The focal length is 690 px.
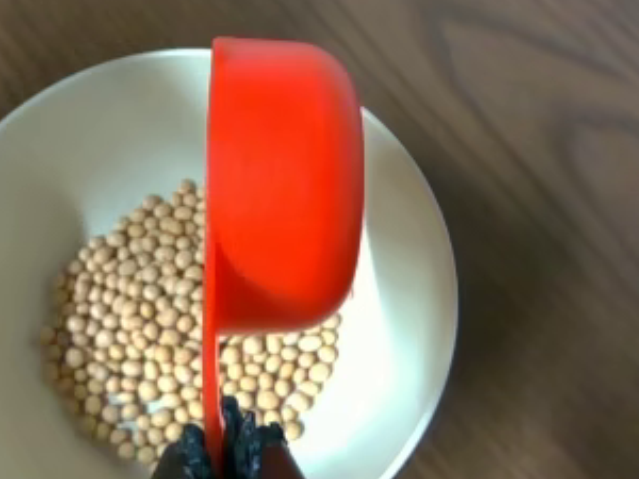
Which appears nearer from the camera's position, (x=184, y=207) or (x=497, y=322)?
(x=184, y=207)

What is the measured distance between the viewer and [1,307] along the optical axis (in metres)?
0.234

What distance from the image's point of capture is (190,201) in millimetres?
277

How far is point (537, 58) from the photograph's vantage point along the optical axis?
369 mm

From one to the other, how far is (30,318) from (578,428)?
222mm

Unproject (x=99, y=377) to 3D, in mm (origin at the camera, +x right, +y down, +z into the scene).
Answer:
(-81, 51, 246)

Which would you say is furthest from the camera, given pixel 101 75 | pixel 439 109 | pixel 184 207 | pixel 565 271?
pixel 439 109

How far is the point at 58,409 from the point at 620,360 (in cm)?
23.0

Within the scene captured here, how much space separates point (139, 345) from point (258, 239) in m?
0.163

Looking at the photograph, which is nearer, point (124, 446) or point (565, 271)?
point (124, 446)

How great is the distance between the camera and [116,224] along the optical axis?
0.272 meters

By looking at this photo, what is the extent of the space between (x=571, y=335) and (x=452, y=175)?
0.287 feet

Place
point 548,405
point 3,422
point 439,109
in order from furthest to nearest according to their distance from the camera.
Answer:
point 439,109
point 548,405
point 3,422

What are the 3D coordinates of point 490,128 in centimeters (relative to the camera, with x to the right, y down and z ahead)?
(8.0, -5.3, 35.1)

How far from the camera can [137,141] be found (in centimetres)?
26.1

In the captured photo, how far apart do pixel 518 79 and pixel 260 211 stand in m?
0.291

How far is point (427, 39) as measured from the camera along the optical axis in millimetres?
370

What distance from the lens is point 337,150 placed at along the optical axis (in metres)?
0.108

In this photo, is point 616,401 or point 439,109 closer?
point 616,401

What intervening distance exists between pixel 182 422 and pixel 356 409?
6.2 cm

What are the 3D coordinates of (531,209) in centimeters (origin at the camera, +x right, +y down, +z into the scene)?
(9.4, -1.4, 33.5)

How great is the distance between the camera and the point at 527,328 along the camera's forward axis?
313 millimetres

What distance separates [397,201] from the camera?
229mm
